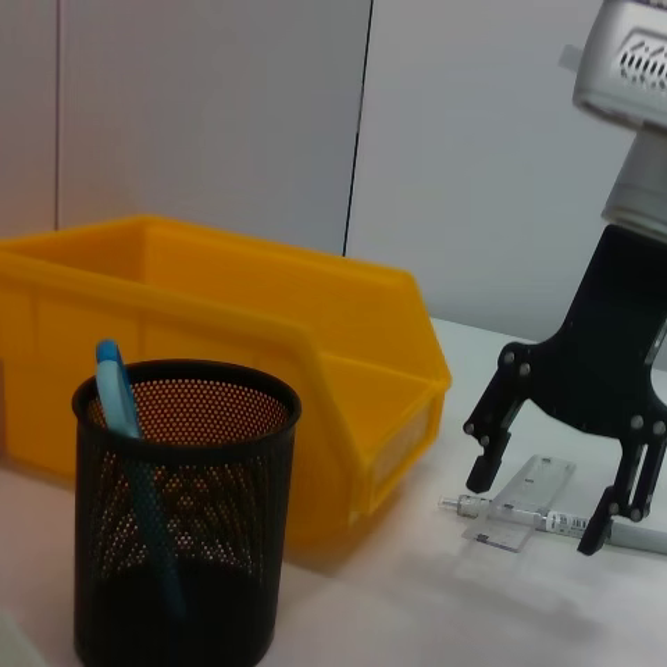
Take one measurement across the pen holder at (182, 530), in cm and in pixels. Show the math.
True span ≈ 7.6 cm
Edge pixels: (75, 503), (286, 503)
Span in pixels = 286 - 75 = 211 px
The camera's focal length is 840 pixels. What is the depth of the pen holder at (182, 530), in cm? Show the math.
Depth = focal length · true span / span in pixels = 840 · 7.6 / 211 = 30.3 cm
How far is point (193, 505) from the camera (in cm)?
29.8
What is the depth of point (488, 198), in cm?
83.9
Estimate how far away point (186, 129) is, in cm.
56.7
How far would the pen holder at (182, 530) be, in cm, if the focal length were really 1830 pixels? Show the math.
Depth = focal length · true span / span in pixels = 1830 · 7.6 / 211 = 65.9 cm
